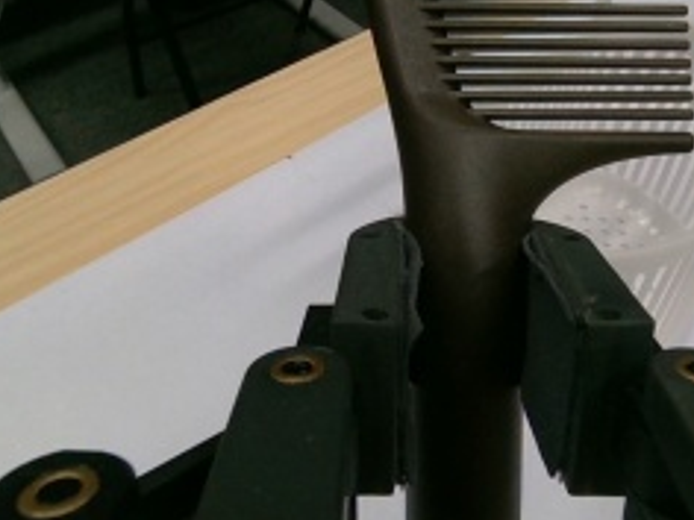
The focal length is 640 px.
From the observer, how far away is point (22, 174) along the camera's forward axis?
1.39 m

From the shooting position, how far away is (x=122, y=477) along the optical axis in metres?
0.06

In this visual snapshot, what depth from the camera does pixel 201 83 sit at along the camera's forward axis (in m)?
1.52

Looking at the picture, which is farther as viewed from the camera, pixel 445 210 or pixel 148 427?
pixel 148 427

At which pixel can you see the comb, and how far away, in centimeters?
(466,198), 9.8 centimeters

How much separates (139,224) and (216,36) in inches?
55.48

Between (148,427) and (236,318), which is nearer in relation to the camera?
(148,427)

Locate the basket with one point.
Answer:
(680, 215)

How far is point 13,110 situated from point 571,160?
158.6cm

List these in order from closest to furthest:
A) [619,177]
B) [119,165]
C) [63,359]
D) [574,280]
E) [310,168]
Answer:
1. [574,280]
2. [63,359]
3. [619,177]
4. [310,168]
5. [119,165]

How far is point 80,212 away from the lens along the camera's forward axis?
37.0cm

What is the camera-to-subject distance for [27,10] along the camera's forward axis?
1.82 m

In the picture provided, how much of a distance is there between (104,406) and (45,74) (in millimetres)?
1566

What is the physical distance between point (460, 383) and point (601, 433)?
0.03 m

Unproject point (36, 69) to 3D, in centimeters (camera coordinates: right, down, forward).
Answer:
(-73.8, -45.9, 163.6)

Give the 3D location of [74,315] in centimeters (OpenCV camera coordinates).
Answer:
(-11.8, 2.5, 29.6)

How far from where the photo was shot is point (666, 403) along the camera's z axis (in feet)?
0.21

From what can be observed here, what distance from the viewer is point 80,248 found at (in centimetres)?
35.2

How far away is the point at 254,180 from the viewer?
34.2 cm
